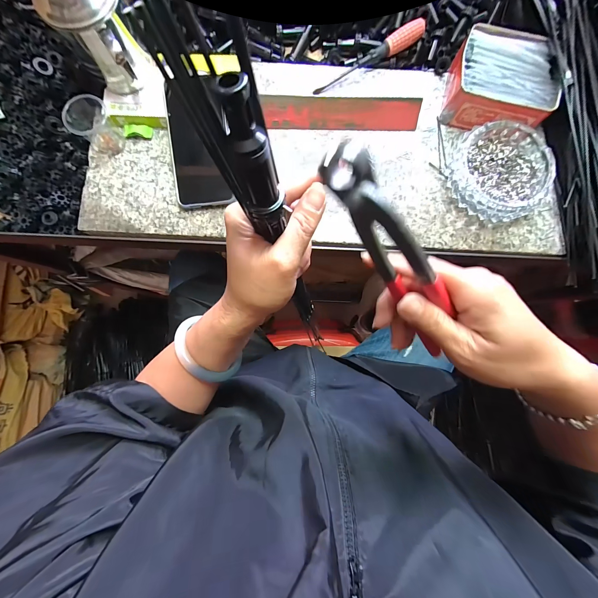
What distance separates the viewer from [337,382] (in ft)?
1.24

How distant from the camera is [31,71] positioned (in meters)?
0.33

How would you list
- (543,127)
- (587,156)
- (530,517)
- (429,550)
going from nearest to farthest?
(429,550) → (530,517) → (587,156) → (543,127)

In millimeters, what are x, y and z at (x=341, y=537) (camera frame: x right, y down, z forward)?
(27, 154, 165)

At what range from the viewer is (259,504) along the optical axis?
0.578 feet

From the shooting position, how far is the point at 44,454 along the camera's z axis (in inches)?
7.83

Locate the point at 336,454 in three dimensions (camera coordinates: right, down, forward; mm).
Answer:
(33, 139, 229)

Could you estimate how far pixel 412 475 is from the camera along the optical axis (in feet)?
0.73

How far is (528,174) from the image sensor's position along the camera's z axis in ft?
1.08

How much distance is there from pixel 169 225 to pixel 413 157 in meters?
0.34

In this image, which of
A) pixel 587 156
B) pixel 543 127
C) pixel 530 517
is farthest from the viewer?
pixel 543 127

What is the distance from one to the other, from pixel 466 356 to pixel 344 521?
139mm

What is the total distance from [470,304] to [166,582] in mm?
226

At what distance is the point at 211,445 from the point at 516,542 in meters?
0.24

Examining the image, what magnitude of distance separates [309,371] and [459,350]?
24.5 centimetres

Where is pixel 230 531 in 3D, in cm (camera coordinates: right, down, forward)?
(-4.3, 14.5, 16.0)

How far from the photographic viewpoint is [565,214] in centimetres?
32.8

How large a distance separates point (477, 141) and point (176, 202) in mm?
397

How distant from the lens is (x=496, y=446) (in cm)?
89.7

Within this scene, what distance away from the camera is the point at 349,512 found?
0.600 ft

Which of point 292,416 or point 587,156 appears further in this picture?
point 587,156

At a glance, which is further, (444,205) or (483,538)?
(444,205)

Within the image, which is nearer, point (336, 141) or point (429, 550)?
point (429, 550)
